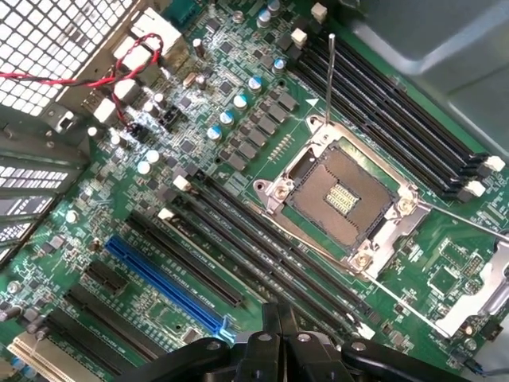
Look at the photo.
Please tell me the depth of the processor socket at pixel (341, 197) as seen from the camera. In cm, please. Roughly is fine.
21 cm
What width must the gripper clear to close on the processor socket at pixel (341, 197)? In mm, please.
60 mm
